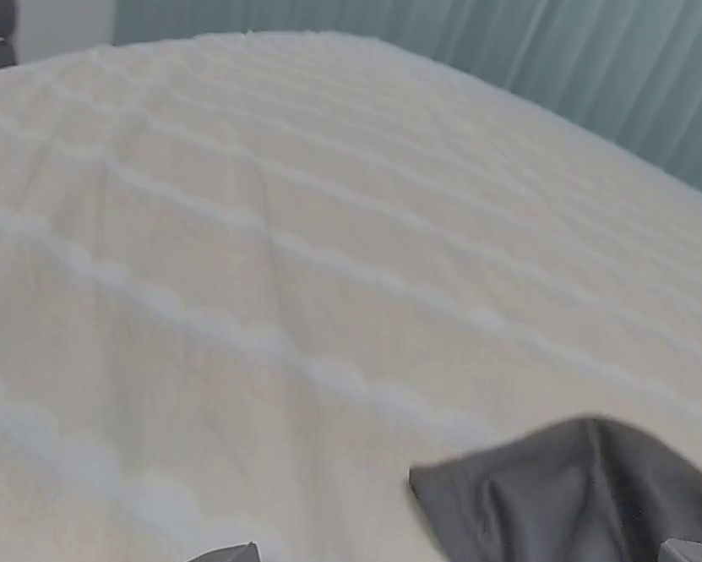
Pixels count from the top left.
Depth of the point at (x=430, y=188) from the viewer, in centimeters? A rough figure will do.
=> 35 centimeters
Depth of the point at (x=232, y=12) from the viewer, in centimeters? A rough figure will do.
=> 154 centimeters
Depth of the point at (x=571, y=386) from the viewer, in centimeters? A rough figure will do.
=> 19 centimeters
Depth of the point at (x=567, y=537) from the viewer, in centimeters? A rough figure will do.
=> 11 centimeters
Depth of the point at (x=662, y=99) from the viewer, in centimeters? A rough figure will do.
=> 107 centimeters
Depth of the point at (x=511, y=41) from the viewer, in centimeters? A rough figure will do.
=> 120 centimeters
